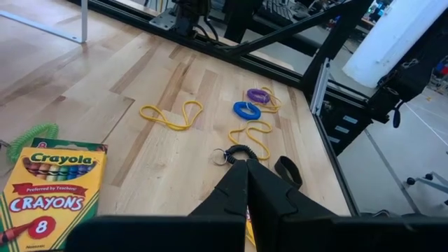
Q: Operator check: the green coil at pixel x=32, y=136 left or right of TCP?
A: left
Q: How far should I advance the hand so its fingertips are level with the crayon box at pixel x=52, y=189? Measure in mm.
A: 75 millimetres
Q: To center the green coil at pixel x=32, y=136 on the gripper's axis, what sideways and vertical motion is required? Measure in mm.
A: 223 millimetres to the left, 37 millimetres down
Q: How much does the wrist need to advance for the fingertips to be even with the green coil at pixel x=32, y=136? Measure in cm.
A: 13.1 centimetres
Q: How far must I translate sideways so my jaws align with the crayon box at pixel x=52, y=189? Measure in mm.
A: 167 millimetres to the left
